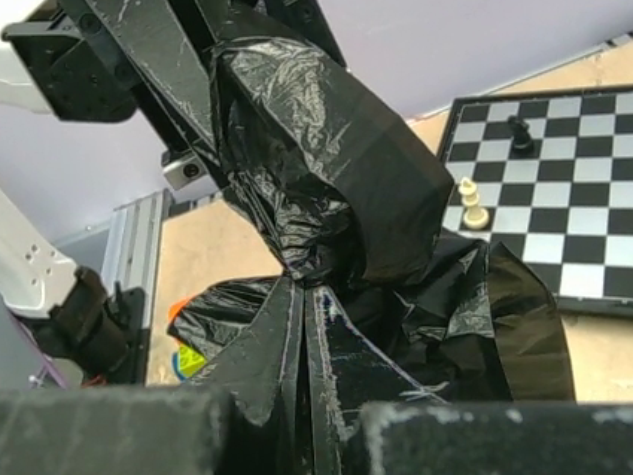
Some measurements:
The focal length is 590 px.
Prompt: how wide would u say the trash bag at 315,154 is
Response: 0.046 m

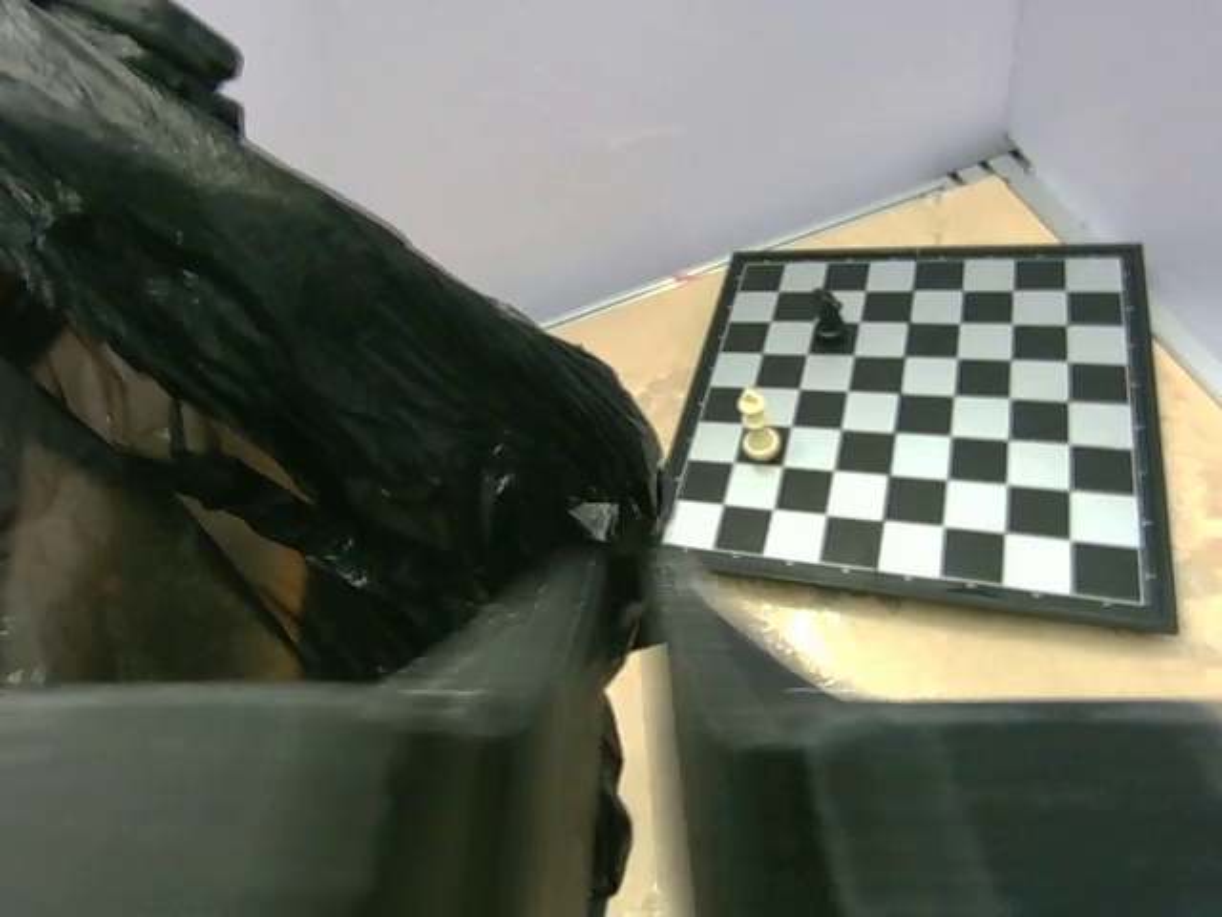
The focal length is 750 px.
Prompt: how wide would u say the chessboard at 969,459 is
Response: 0.315 m

